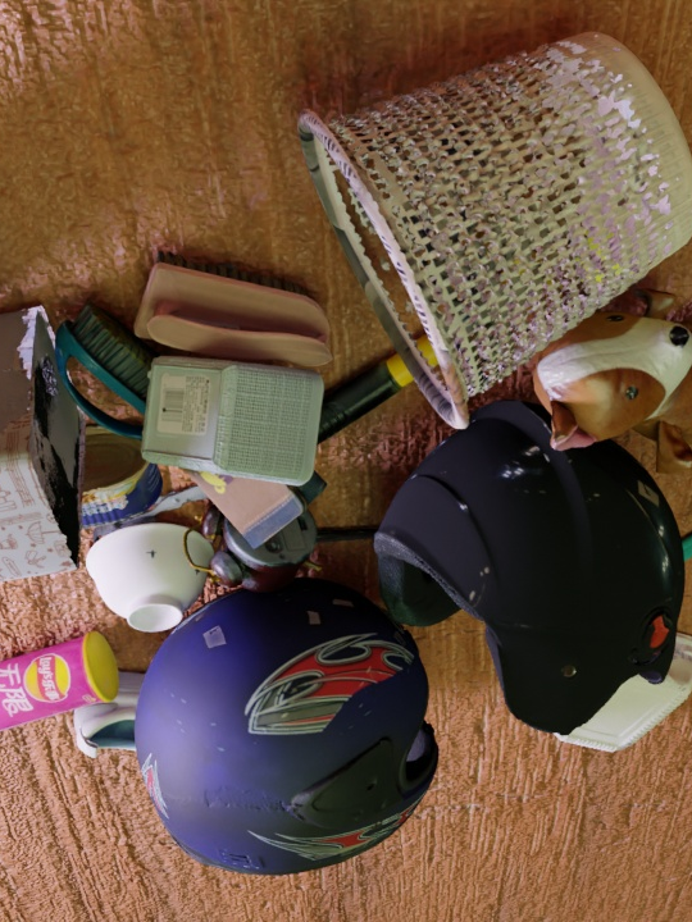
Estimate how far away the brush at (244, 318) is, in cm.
87.0
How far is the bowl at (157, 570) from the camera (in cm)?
106.9
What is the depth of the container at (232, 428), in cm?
87.1
